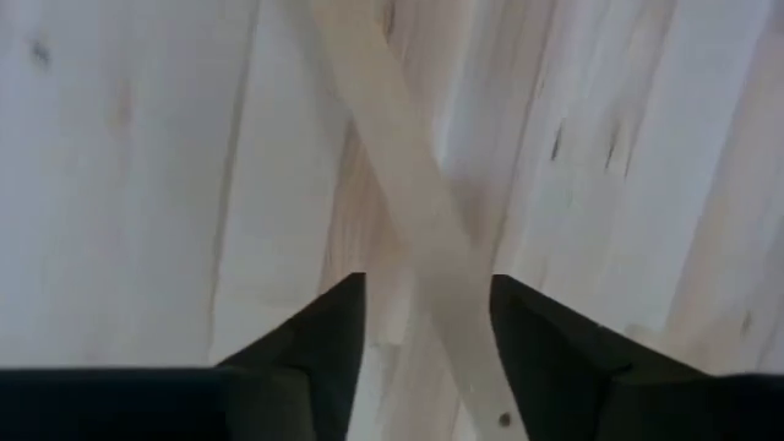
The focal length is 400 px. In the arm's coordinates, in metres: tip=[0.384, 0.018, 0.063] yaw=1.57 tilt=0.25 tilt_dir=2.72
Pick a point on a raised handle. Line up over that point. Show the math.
Raised handle: at (404, 196)
Where the gripper would land: (399, 241)
Error right in the picture ~ 0.003 m
Error up in the picture ~ 0.021 m
Picture right, in the arm's axes = (cos(yaw), sin(yaw)) = (cos(1.57), sin(1.57)) = (0.001, 1.000)
Picture up, in the arm's axes = (-sin(yaw), cos(yaw)) = (-1.000, 0.001)
Move = error right * picture right + error up * picture up = 0.003 * (0.001, 1.000) + 0.021 * (-1.000, 0.001) = (-0.021, 0.003) m
Target = tip + move = (0.384, 0.018) + (-0.021, 0.003) = (0.363, 0.021) m
Distance to move = sqrt((-0.021)**2 + 0.003**2) = 0.021 m
Lined up before moving (within 0.02 m)? 0.021 >= 0.02, so no
